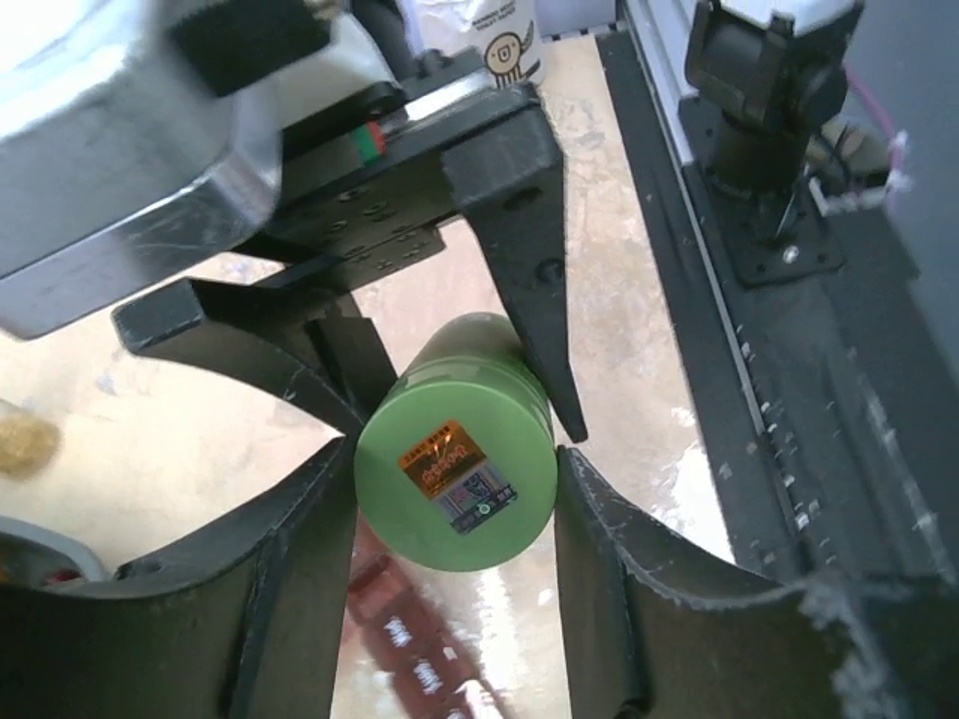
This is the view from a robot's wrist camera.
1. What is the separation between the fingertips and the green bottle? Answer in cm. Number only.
1
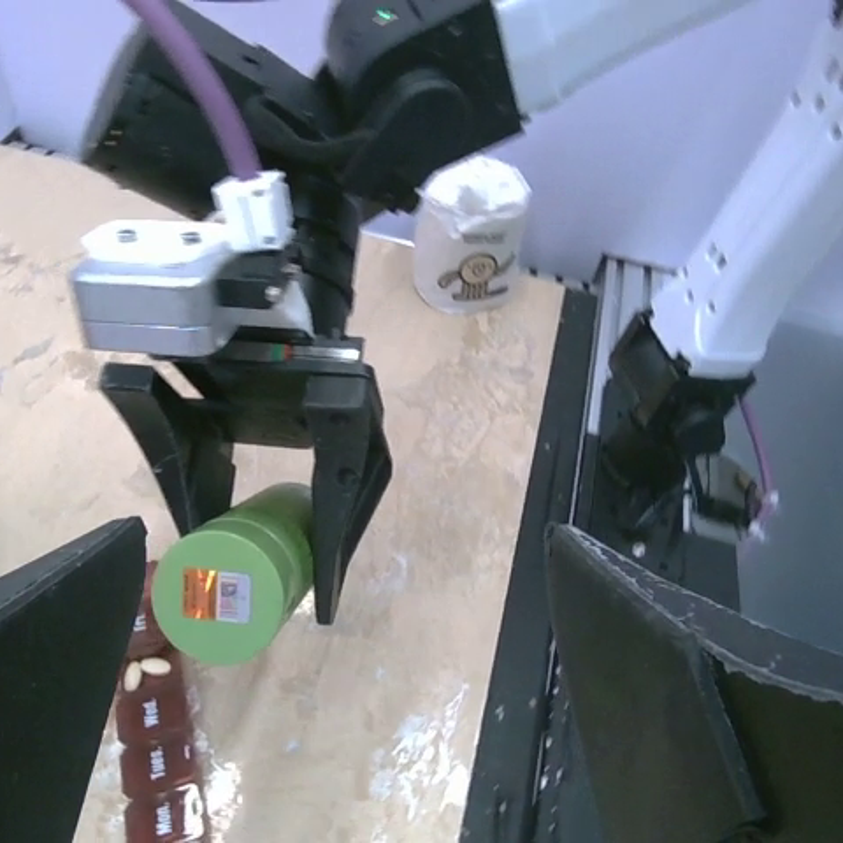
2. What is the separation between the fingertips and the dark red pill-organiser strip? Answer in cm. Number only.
30
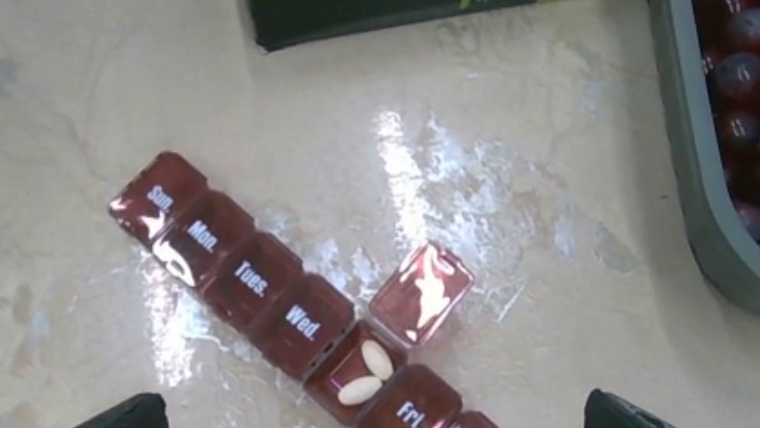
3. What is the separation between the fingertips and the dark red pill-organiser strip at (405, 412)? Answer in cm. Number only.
13
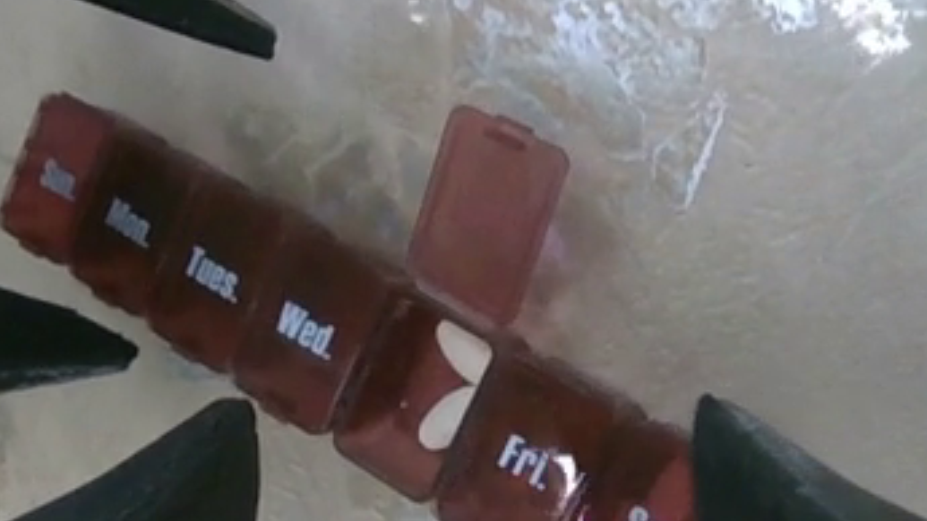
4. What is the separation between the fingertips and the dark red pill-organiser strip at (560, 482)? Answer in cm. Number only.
6
